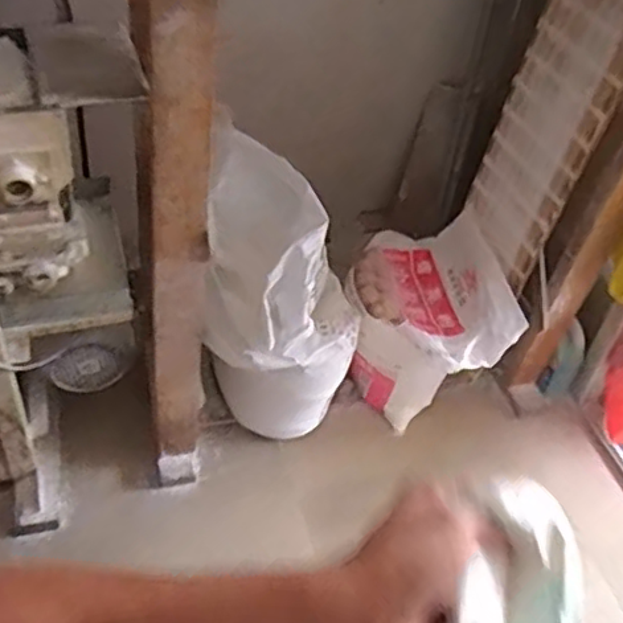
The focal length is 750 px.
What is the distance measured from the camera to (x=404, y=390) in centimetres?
177.3

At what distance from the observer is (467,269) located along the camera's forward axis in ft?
5.819

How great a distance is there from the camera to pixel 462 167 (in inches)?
82.17

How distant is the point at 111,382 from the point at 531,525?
125.9 cm

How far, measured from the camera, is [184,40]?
101.8 cm

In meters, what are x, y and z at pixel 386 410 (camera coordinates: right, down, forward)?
(0.180, 0.236, 1.805)

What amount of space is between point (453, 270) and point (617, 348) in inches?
16.60

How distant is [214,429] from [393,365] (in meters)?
0.434

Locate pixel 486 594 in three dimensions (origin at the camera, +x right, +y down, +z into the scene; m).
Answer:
(0.094, 0.152, 0.413)

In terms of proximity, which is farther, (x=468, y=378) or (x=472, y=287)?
(x=468, y=378)

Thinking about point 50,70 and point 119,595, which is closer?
point 119,595

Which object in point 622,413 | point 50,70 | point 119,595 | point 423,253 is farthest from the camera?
point 423,253

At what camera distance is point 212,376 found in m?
1.636

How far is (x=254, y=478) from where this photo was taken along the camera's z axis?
175.5 cm

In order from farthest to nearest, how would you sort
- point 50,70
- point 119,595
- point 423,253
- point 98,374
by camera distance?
point 423,253, point 98,374, point 50,70, point 119,595

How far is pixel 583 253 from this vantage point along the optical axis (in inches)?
60.90

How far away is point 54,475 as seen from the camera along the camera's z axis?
62.04 inches

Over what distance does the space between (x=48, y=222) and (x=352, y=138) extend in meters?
1.040

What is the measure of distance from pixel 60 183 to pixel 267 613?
2.946 ft

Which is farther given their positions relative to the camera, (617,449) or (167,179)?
(617,449)

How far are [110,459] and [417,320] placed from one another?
75.2 cm

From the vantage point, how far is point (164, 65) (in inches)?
40.64

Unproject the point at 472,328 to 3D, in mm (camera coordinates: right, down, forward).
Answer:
(366, 38, 1700)
